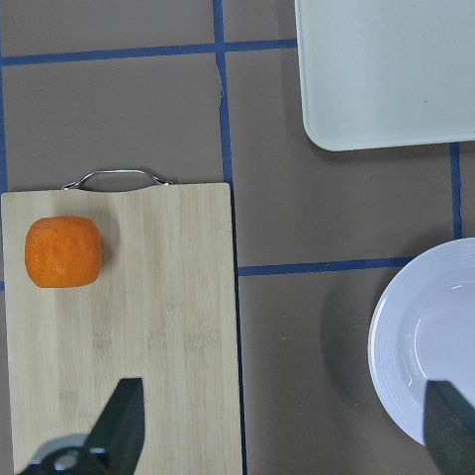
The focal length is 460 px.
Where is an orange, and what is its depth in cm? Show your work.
Position in the image: (62, 249)
Edges: (25, 251), (101, 251)
Size in the image = 101 − 25 = 76 px
True size ≈ 6.7 cm
Depth = focal length × true size / size in the image = 460 × 6.7 / 76 = 40.6 cm
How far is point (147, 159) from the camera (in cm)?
49.1
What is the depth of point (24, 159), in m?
0.494
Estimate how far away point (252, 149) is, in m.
0.488
